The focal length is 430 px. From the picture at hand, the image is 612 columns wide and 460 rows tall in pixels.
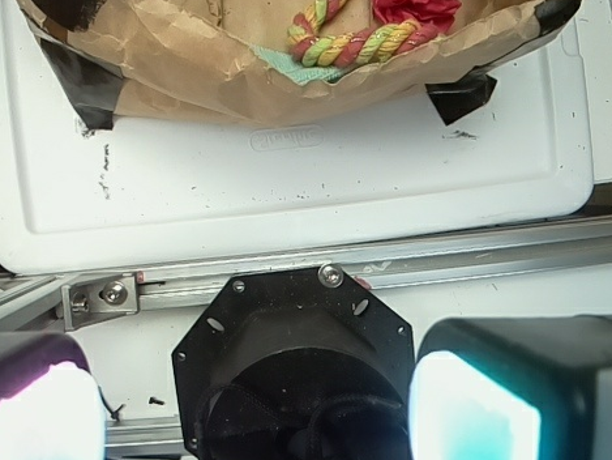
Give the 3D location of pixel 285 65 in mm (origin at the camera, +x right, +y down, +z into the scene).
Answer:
(-12, -104, 270)

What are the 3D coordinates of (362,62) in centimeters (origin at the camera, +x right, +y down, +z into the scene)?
(3.2, -9.3, 24.2)

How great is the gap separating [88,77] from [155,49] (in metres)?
0.066

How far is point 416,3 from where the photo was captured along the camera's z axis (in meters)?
0.257

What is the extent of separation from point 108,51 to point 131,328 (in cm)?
20.3

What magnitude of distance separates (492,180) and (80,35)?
0.268 metres

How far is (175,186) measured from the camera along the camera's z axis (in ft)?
0.945

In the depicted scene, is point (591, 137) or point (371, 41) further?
point (591, 137)

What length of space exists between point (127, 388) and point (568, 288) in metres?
0.325

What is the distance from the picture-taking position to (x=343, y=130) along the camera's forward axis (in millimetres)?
297

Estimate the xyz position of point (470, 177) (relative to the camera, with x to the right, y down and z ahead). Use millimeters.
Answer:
(112, -36, 306)

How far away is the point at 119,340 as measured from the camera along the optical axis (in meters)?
0.300

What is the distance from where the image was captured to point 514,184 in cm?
30.9

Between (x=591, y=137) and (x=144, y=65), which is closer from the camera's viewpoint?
(x=144, y=65)

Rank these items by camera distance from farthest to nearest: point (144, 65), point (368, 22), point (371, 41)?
point (368, 22), point (371, 41), point (144, 65)

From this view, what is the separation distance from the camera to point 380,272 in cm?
30.6

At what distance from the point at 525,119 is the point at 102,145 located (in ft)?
0.960

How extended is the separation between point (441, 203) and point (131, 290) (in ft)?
0.718

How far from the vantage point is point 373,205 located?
30.0cm

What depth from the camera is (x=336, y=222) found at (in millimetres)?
298

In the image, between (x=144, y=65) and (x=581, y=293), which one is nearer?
(x=144, y=65)

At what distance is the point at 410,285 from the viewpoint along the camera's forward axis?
0.310m

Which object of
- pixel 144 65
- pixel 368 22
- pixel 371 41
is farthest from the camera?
pixel 368 22
